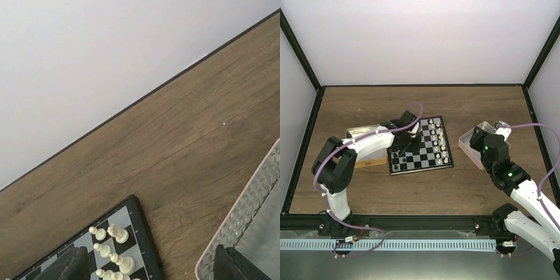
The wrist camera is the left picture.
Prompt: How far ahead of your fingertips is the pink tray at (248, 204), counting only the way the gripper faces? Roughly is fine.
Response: 18 centimetres

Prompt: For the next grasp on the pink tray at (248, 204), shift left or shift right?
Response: right

